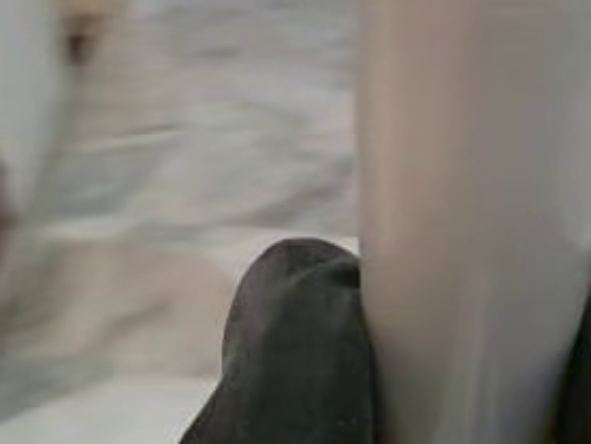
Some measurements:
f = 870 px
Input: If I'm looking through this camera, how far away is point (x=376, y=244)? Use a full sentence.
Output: Point (x=376, y=244) has a depth from the camera of 0.074 meters.
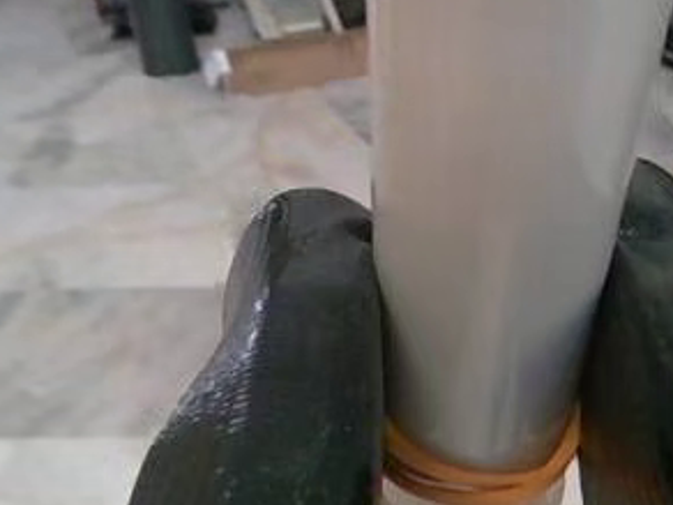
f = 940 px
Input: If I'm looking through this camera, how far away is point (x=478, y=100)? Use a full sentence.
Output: Point (x=478, y=100) has a depth from the camera of 0.065 meters.
